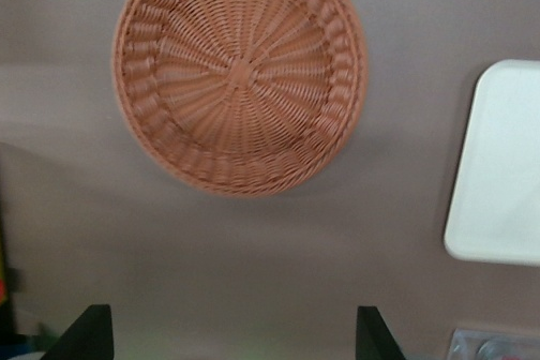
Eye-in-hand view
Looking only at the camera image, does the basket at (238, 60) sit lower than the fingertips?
no

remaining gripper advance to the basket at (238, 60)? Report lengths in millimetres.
371

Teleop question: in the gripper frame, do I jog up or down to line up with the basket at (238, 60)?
up

